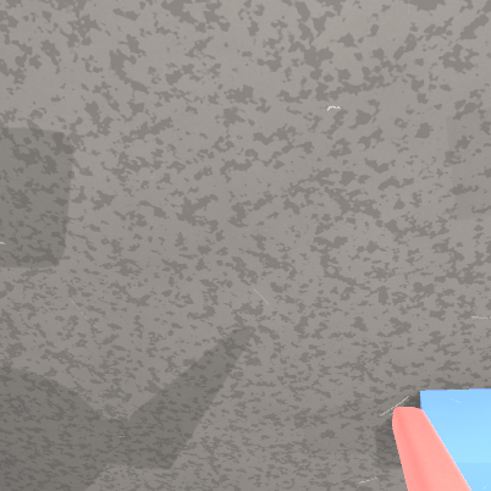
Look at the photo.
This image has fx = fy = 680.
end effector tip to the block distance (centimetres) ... 16
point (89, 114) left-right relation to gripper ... left
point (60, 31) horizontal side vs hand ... left
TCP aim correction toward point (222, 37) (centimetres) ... 1 to the right; 6 up
